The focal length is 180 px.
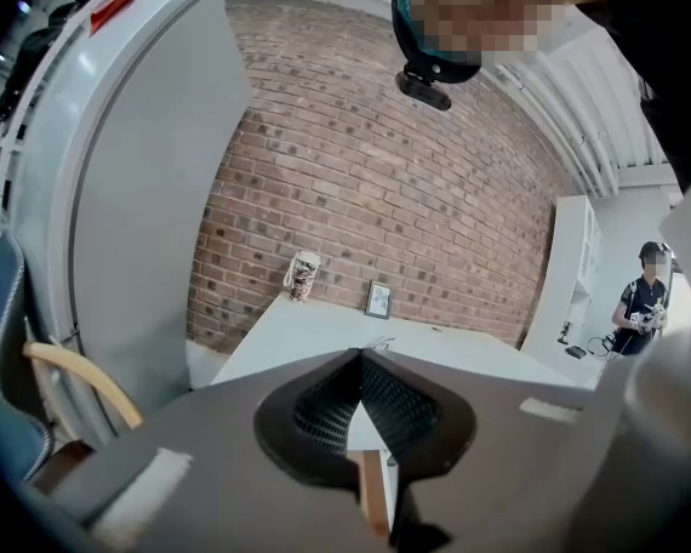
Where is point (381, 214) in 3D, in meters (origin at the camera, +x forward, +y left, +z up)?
(0.732, -0.149, 0.262)

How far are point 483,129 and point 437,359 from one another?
48.87 inches

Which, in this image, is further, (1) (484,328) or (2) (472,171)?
(1) (484,328)

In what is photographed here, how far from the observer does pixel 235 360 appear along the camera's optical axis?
0.289m

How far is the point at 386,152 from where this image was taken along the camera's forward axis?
0.678m

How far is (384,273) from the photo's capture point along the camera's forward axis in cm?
78.5

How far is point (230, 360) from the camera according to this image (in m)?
0.283

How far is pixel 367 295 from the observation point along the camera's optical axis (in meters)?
0.767

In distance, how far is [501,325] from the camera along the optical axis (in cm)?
98.8

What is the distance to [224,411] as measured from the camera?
1.83 inches

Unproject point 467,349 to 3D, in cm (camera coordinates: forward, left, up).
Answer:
(63.2, -48.5, -30.5)

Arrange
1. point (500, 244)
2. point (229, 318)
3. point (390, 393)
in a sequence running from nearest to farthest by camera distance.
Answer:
1. point (390, 393)
2. point (229, 318)
3. point (500, 244)

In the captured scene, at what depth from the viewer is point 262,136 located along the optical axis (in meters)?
0.598

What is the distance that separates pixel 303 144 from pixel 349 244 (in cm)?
45.2

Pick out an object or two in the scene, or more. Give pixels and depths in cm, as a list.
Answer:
- desk (317, 341): 44.9 cm
- cup (301, 275): 62.2 cm

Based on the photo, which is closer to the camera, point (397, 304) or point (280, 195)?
point (280, 195)

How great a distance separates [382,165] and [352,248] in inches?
14.94

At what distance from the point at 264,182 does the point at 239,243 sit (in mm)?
260
